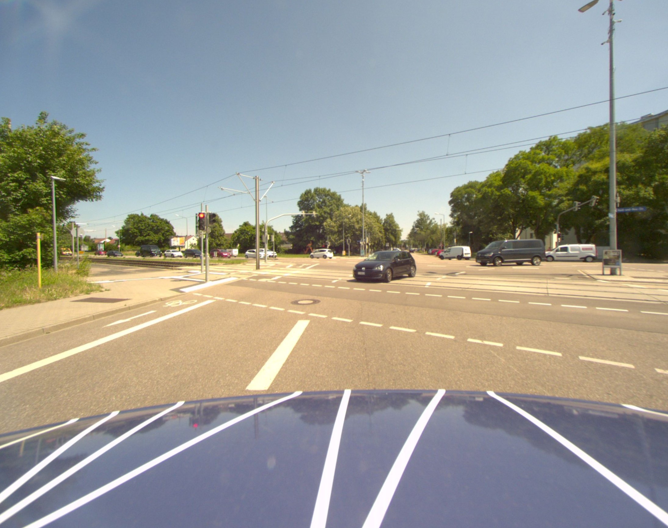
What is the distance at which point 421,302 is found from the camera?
8.35 m

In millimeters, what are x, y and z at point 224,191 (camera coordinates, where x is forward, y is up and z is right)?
(19575, 5105, -7584)

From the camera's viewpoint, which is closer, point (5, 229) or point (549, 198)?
point (5, 229)

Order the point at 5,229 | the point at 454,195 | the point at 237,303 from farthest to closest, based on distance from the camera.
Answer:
the point at 454,195, the point at 5,229, the point at 237,303

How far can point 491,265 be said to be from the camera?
20.7 m

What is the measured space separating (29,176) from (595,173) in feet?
155

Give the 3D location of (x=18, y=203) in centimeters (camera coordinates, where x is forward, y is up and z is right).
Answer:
(1560, 326, -1670)

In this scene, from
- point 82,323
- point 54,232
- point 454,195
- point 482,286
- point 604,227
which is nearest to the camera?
point 82,323

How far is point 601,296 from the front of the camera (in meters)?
8.79

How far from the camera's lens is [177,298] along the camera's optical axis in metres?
9.88

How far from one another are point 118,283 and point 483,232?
78.7m

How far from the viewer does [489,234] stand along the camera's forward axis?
7122cm

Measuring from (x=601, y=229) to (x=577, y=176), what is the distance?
7468mm

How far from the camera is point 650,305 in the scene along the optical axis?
734 centimetres

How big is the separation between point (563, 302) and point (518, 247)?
530 inches

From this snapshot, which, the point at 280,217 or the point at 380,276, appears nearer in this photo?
the point at 380,276

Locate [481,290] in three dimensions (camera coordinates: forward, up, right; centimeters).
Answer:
(1050, -102, 573)

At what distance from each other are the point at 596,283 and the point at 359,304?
1151cm

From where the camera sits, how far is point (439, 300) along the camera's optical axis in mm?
8645

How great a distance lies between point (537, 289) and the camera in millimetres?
10520

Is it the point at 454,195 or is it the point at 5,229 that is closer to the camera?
the point at 5,229

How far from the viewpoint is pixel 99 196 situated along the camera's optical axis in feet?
67.7

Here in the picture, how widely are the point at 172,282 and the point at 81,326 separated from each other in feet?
25.4
